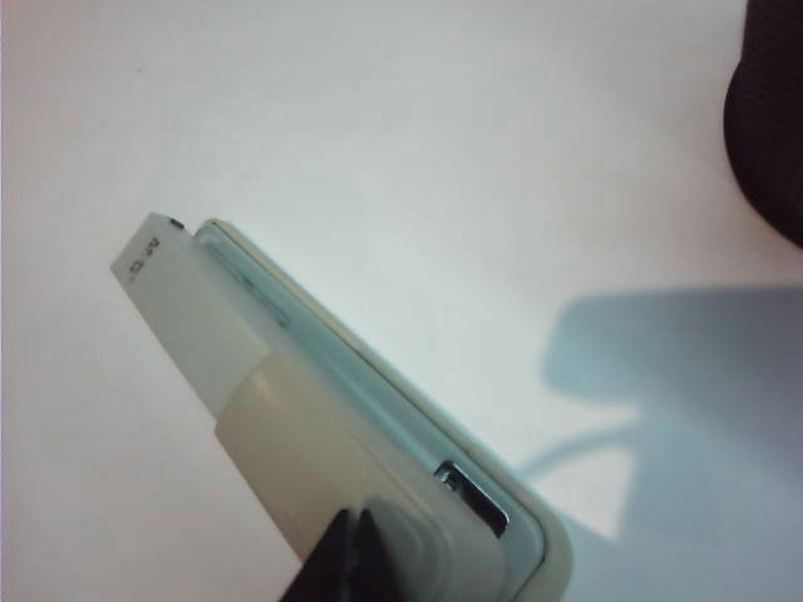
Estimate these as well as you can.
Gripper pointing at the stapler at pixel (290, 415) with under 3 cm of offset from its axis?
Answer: Yes
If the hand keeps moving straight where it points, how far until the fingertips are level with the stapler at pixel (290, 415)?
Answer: 3.0 cm or so.
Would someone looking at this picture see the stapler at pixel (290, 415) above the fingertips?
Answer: Yes.
